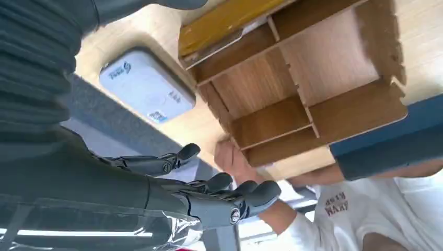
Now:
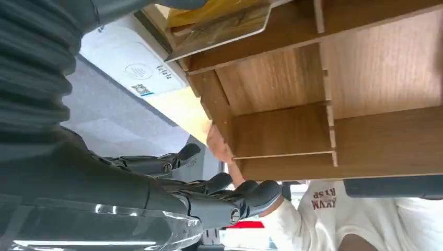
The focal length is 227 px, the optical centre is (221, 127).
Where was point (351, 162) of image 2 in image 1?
[329, 132]
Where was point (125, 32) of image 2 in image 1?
[145, 69]
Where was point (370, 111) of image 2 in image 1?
[334, 94]
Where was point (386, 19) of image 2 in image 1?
[313, 24]
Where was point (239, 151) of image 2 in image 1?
[243, 143]
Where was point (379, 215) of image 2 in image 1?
[390, 207]
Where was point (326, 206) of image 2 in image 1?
[339, 210]
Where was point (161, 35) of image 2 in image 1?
[171, 71]
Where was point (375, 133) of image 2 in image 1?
[342, 108]
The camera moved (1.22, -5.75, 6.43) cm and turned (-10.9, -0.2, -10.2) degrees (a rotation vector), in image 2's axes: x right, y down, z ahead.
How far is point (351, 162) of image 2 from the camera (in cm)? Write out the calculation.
Same point in image 1: (329, 132)
Lens distortion: small
Without the rotation = (329, 132) rotated by (10.9, 0.2, 10.2) degrees = (332, 108)
Shift in y = 108 - 162 = -54 px
Pixels from centre = 108 - 127 = -19 px
Depth = (focal length * move down - pixels from centre * move ahead) / shift = (227 * (-5.75) - (-19) * 6.43) / (-54) = (-1305.25 - (-122.17)) / (-54) = -1183.08 / (-54) = 21.9 cm
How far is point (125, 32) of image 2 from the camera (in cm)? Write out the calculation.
Same point in image 1: (145, 69)
Lens distortion: small
Without the rotation = (145, 69) rotated by (10.9, 0.2, 10.2) degrees = (156, 6)
Shift in x = 156 - 125 = 31 px
Pixels from centre = 156 - 221 = -65 px
Depth = (focal length * move right - pixels from centre * move ahead) / shift = (227 * 1.22 - (-65) * 6.43) / 31 = (276.94 - (-417.95)) / 31 = 694.89 / 31 = 22.4 cm
